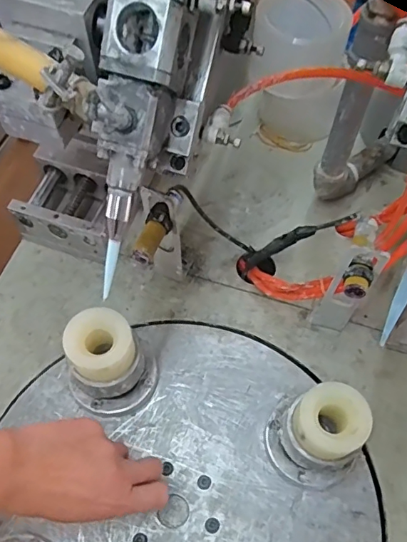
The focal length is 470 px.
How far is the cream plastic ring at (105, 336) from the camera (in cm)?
37.5
